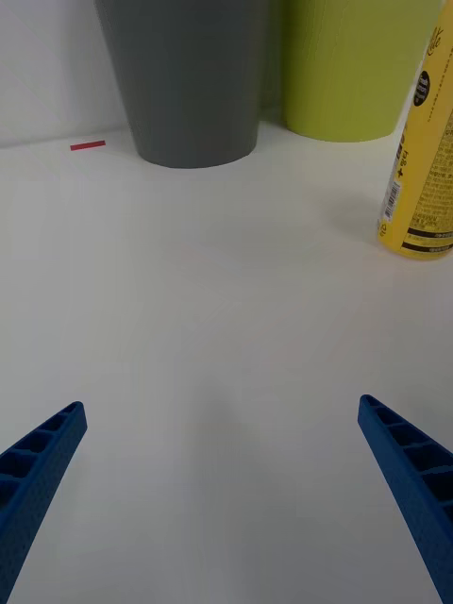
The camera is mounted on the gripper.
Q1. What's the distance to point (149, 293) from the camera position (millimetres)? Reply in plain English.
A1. From the viewpoint of this photo, point (149, 293) is 273 mm away.

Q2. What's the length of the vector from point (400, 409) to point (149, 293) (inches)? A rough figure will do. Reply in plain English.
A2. The actual distance between point (400, 409) and point (149, 293) is close to 7 in.

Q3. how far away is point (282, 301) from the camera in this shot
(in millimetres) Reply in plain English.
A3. The range from the camera to point (282, 301) is 261 mm.

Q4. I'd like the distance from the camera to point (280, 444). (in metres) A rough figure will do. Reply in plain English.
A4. In camera coordinates, point (280, 444) has a depth of 0.18 m.

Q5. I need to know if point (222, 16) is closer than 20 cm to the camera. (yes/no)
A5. no

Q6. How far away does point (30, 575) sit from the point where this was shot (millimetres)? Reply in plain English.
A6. In camera coordinates, point (30, 575) has a depth of 149 mm.

